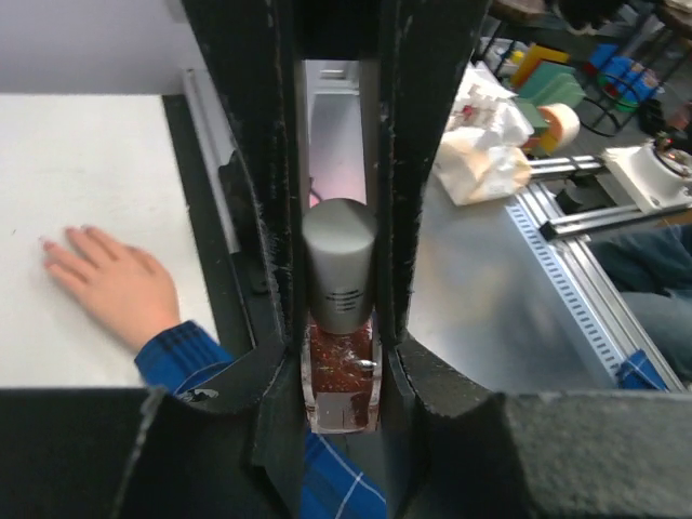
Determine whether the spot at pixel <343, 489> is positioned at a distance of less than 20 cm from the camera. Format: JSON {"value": false}
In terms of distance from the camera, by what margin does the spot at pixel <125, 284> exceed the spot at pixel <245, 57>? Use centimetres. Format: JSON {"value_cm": 34.9}
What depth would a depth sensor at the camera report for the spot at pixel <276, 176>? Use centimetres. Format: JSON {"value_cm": 8.1}
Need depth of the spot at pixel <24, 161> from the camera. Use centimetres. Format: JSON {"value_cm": 49.8}
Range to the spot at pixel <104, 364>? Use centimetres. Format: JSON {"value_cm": 41.3}
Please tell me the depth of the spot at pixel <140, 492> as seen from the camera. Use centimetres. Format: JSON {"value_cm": 3.4}
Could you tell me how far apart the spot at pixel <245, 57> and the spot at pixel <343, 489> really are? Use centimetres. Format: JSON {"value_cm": 40.6}
